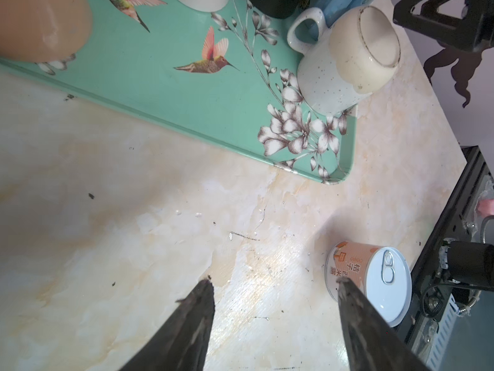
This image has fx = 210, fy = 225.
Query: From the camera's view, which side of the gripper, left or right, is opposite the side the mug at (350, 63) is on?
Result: Left
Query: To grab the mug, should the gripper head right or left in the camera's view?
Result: Right
